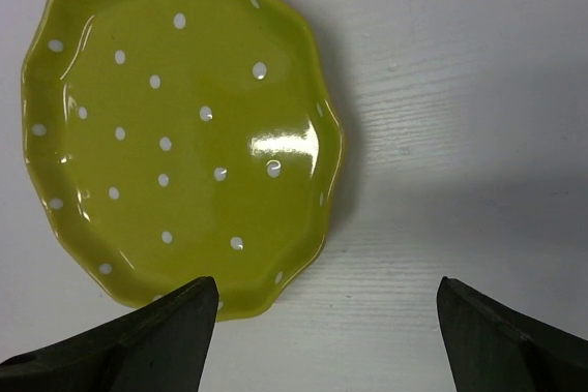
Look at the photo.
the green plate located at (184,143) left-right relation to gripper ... Left
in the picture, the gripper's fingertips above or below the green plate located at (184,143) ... Below
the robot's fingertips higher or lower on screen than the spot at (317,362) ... Higher
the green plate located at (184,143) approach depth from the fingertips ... 9.6 cm
